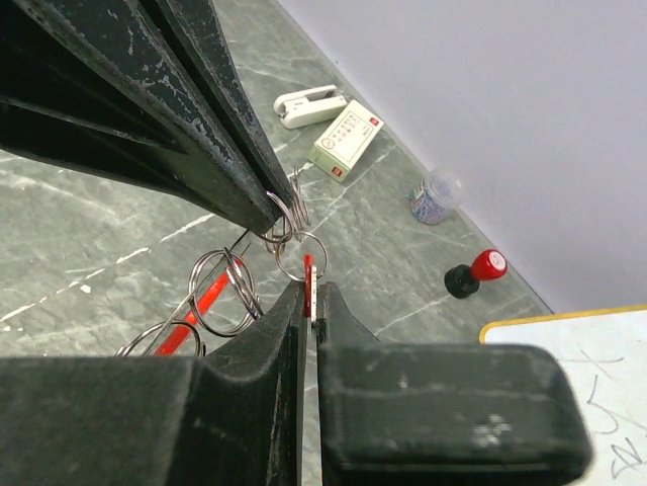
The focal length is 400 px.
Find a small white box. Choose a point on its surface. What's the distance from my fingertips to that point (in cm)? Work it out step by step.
Where the fingertips would meet: at (322, 285), depth: about 14.9 cm
Small white box: at (342, 144), depth: about 50.4 cm
Ahead = object depth - fingertip depth = 50.4 - 14.9 = 35.5 cm
Right of the fingertips: about 1.7 cm
Down from the fingertips: about -13.8 cm
Total distance = sqrt(ahead^2 + right^2 + down^2) = sqrt(35.5^2 + 1.7^2 + (-13.8)^2) = 38.1 cm
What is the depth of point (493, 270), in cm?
45.5
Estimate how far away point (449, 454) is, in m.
0.03
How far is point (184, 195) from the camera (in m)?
0.12
